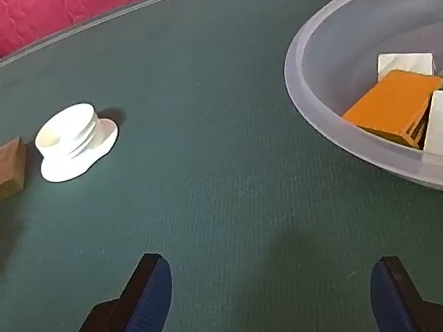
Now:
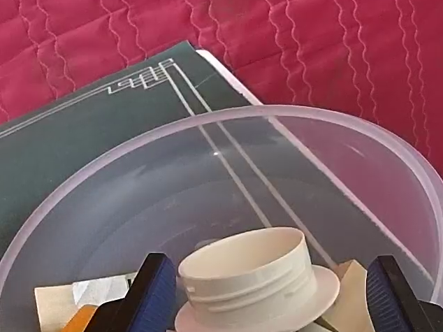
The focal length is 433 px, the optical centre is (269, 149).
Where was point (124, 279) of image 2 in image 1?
[432, 56]
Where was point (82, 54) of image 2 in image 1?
out of view
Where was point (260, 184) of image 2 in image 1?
out of view
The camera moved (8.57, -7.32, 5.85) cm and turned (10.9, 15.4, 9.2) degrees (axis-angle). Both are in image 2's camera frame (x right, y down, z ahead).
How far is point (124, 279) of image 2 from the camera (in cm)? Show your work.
Same point in image 1: (432, 56)
Lens distortion: too large to triangulate
Depth by eye ≈ 18.0 cm
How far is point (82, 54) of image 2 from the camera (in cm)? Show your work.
Same point in image 1: out of view, so can't triangulate
Depth by eye ≈ 49.1 cm
